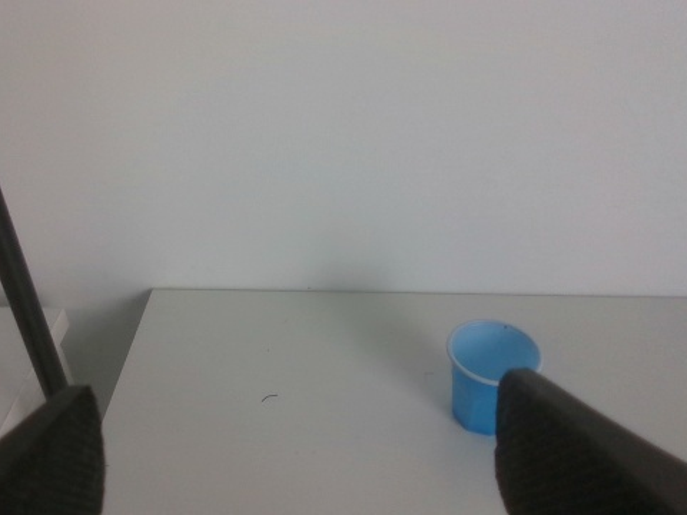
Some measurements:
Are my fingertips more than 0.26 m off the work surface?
yes
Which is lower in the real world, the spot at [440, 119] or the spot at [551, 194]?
the spot at [551, 194]
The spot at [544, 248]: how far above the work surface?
approx. 0.056 m
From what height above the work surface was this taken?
approx. 0.437 m
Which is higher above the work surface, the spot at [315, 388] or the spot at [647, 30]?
the spot at [647, 30]
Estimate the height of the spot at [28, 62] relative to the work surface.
approx. 0.254 m
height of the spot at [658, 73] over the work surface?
approx. 0.234 m
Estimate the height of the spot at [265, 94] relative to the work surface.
approx. 0.222 m
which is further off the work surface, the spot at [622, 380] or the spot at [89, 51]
the spot at [89, 51]
